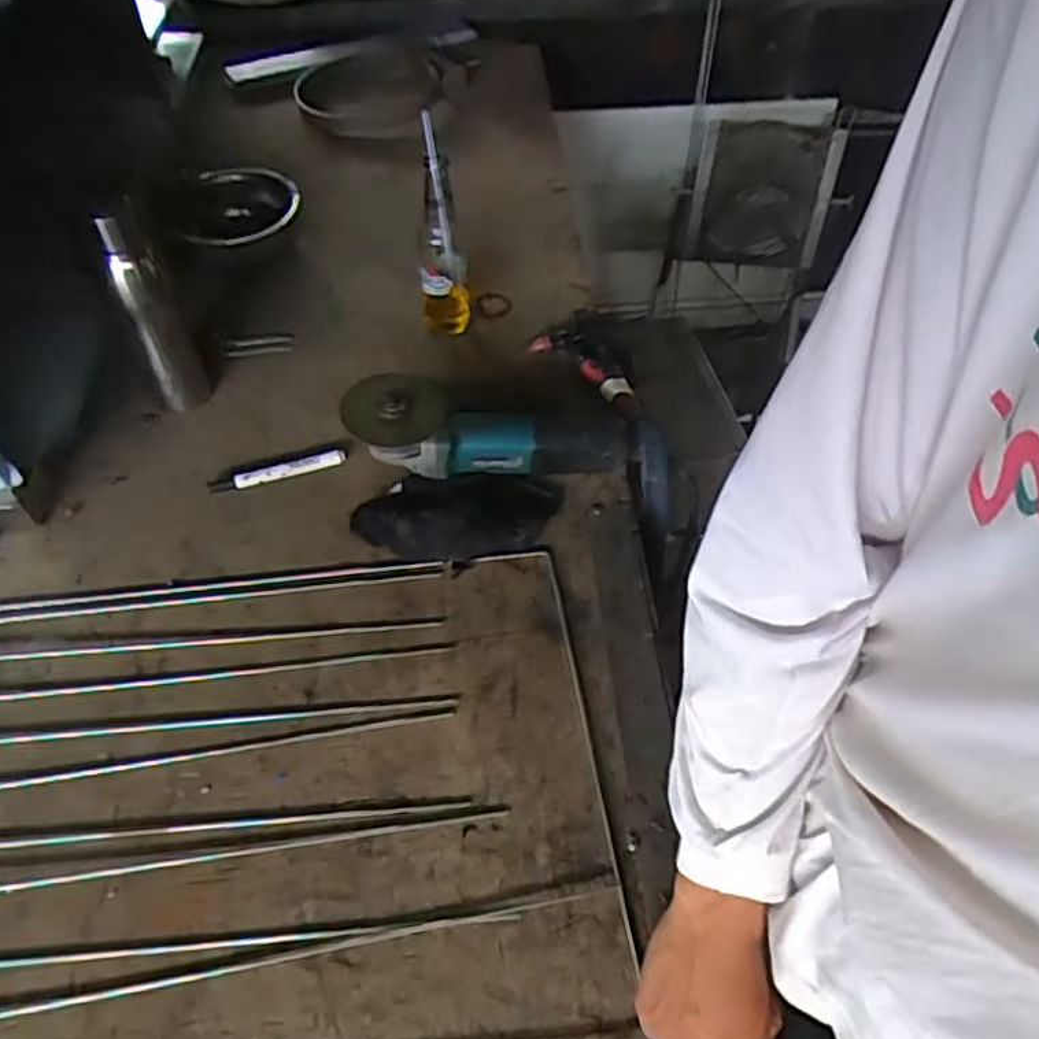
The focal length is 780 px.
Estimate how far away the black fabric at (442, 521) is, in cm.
77.0
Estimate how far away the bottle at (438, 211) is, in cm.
88.7
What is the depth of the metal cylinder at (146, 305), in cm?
80.7
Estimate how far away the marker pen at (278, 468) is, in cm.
81.8
